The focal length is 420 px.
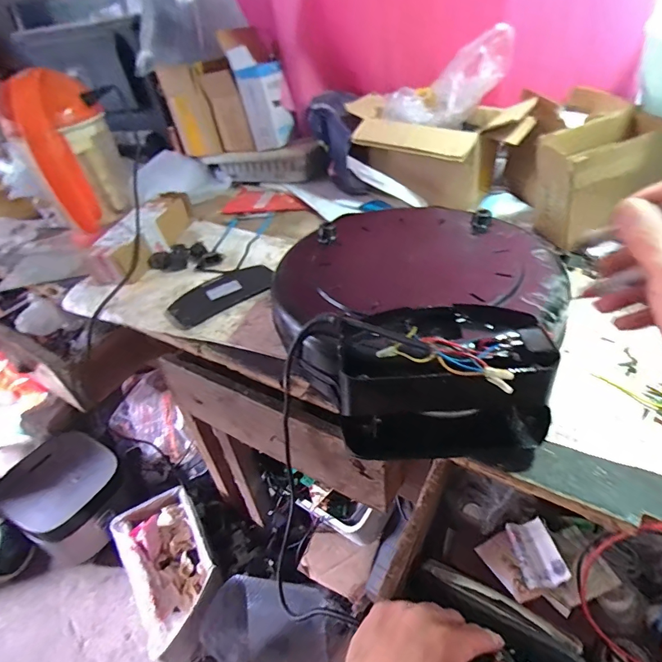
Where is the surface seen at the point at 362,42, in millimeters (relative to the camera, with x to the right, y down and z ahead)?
(60, -556, 817)

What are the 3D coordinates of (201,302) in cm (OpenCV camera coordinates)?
(-19.1, -4.3, 62.5)

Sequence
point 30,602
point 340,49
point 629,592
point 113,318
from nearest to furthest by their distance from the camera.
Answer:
point 629,592
point 113,318
point 340,49
point 30,602

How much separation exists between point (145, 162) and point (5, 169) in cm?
28.3

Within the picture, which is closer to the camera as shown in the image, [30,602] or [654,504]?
[654,504]

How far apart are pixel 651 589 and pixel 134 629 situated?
107.0cm

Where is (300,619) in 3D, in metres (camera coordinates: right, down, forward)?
(-0.071, 0.665, 0.978)

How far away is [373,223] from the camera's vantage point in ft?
1.840

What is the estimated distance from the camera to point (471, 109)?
0.697 metres

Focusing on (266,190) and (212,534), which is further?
(212,534)

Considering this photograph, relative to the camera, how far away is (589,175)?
542mm

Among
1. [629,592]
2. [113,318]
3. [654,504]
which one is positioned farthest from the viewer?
[113,318]

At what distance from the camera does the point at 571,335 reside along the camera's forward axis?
504 millimetres

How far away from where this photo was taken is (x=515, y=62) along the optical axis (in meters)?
0.731

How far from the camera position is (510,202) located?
2.446ft

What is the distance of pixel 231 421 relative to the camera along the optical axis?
64.7 cm

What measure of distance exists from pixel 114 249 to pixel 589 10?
847mm

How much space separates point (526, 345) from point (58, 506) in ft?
3.843

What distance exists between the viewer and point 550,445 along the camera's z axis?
0.404 m

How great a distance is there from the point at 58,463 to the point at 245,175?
876 mm

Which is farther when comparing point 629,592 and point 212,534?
point 212,534

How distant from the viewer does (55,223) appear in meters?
0.934

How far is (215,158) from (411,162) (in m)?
0.489
